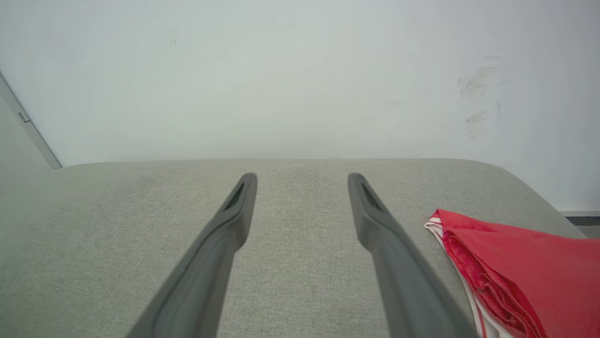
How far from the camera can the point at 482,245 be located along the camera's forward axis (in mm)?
226

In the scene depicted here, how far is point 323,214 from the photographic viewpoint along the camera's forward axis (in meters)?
0.324

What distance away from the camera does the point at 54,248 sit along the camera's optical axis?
307mm

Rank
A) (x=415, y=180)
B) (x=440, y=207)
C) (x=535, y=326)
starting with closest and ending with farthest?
(x=535, y=326) → (x=440, y=207) → (x=415, y=180)

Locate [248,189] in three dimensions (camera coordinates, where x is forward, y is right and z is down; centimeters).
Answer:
(9.5, -2.1, 1.0)

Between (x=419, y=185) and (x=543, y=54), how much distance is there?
46.3 centimetres

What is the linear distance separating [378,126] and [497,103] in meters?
0.288

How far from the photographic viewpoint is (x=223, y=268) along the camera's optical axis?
70mm

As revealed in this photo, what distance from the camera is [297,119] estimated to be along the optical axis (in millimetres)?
631

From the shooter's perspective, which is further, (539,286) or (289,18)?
(289,18)

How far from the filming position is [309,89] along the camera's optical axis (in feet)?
1.931

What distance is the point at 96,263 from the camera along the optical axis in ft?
0.914

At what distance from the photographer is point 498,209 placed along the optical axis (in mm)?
316

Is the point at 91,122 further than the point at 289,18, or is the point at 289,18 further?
the point at 91,122

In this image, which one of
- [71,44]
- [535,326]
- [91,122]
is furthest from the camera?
[91,122]

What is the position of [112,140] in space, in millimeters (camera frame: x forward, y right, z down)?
(761, -634, -90)

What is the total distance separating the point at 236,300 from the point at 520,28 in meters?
0.732

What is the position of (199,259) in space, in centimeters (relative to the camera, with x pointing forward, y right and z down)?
(6.6, -2.9, 2.7)

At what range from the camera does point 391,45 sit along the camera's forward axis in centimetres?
51.6

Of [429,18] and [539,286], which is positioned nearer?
[539,286]

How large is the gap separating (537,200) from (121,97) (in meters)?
0.999

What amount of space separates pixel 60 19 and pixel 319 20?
705 millimetres

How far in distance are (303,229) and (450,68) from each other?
51.7cm
